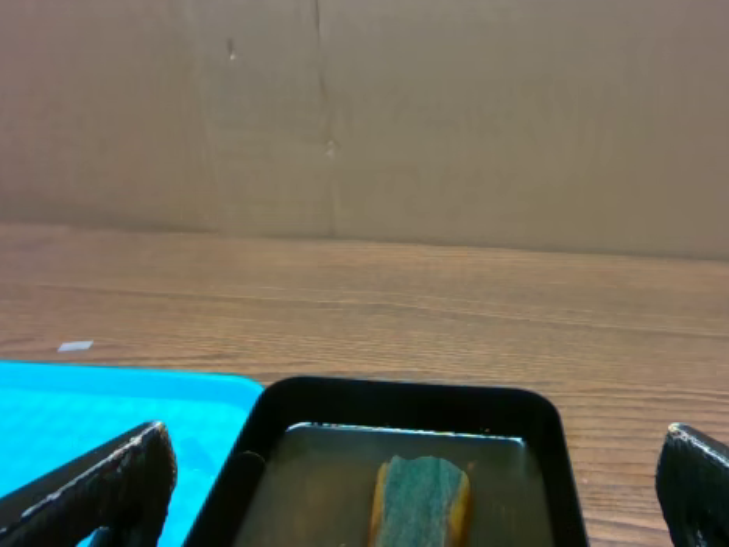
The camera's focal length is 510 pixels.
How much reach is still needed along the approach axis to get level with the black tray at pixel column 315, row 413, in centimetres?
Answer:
It's 19.7 cm.
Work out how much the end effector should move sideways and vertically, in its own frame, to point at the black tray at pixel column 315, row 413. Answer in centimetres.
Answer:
Go 6.7 cm to the left and 16.2 cm down.
